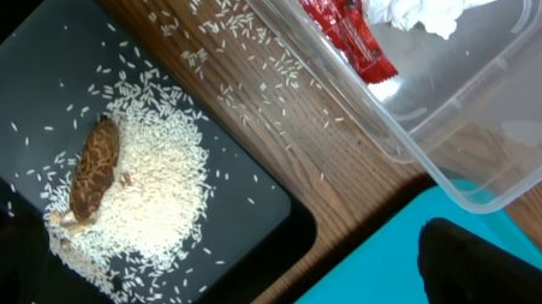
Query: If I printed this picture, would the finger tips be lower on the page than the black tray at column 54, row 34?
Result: Yes.
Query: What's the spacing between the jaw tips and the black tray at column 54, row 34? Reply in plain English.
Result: The gap from the gripper tips to the black tray is around 238 millimeters.
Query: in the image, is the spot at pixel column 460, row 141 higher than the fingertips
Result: Yes.
